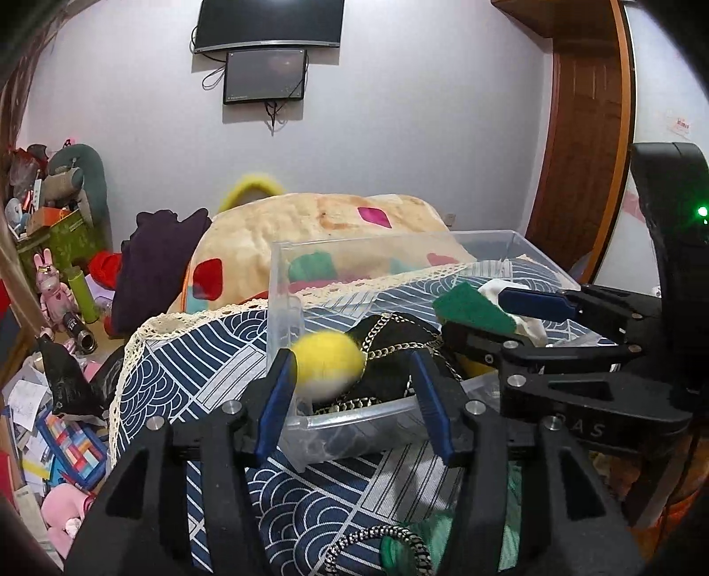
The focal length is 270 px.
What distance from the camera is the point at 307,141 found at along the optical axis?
1.289 m

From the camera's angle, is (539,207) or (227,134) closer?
(227,134)

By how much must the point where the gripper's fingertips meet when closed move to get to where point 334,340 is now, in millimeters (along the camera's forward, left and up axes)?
(21, 11, 5)

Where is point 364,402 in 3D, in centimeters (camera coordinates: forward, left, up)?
(14.0, -0.6, -6.4)

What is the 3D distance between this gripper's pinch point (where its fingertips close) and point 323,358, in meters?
0.021

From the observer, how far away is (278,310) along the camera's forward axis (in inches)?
6.20

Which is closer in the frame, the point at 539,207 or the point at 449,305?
the point at 449,305

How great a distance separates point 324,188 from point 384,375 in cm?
145.9

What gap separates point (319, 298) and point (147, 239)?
54.4cm

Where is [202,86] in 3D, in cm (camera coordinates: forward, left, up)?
(92.8, 76.5, 100.6)

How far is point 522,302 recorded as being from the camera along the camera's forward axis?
0.162 metres

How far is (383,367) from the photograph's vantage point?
6.30 inches

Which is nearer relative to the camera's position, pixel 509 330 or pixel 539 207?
pixel 509 330

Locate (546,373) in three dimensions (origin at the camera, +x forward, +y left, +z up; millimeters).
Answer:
(85, -76, -35)

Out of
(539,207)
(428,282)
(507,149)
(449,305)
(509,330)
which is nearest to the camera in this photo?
(509,330)

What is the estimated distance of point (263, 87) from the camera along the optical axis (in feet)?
3.258

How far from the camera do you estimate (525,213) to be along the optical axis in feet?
6.751

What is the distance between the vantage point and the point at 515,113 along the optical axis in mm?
1500

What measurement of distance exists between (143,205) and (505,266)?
5.430 ft

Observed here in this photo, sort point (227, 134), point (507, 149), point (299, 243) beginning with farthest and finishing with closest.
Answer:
point (507, 149)
point (227, 134)
point (299, 243)

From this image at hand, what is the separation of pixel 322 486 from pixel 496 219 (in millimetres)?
2325

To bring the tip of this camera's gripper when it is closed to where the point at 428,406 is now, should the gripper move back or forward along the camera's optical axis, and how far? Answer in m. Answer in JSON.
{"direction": "back", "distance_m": 0.045}

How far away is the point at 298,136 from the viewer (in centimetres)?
125.8

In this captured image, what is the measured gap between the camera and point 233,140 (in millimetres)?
1154

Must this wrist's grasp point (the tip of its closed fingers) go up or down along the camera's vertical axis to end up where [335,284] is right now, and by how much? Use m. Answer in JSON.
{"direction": "up", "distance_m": 0.037}

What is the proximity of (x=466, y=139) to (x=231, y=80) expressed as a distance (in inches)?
58.32

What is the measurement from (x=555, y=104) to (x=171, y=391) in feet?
8.943
